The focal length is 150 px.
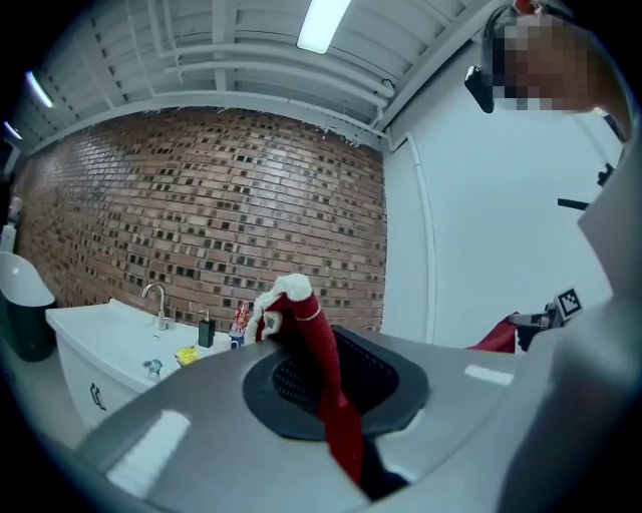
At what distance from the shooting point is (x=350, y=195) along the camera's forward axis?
1.077 meters

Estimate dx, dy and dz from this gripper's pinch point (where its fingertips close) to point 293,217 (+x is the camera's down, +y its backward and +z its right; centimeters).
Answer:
(-28.3, -80.0, -20.1)

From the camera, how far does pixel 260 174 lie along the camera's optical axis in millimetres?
873

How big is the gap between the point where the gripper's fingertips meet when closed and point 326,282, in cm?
82.1

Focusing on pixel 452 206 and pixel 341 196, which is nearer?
pixel 452 206

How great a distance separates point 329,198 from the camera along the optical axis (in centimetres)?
101.3

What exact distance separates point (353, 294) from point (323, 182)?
80.0cm

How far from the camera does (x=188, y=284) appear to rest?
657 millimetres

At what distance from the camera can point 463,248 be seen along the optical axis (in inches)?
22.26

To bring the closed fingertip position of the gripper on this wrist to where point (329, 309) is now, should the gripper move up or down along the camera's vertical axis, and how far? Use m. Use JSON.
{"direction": "down", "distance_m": 0.283}

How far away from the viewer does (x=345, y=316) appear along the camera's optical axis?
3.063ft

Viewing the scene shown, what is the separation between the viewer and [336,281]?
946 mm

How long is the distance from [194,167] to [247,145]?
1.289 feet

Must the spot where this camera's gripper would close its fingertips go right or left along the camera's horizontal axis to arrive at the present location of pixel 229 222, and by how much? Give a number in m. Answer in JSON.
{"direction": "left", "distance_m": 0.557}

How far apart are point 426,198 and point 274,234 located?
0.940m

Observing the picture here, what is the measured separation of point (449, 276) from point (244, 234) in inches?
43.67

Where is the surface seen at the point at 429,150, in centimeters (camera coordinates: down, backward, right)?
(-70.1, -77.5, 70.4)

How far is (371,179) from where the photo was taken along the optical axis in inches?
46.46

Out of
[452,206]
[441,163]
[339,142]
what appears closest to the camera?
[452,206]

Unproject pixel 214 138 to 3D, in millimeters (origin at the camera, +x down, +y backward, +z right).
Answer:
(-841, -786, -797)

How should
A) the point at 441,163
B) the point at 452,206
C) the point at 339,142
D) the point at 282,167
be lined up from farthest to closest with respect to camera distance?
the point at 339,142
the point at 282,167
the point at 441,163
the point at 452,206

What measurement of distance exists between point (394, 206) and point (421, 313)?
78.5 cm

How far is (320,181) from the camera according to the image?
1.011 metres

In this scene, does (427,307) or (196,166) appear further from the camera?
(196,166)

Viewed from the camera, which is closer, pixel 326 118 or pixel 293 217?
pixel 293 217

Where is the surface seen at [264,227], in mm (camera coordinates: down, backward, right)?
(-159, -843, -353)

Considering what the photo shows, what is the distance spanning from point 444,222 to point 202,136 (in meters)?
1.693
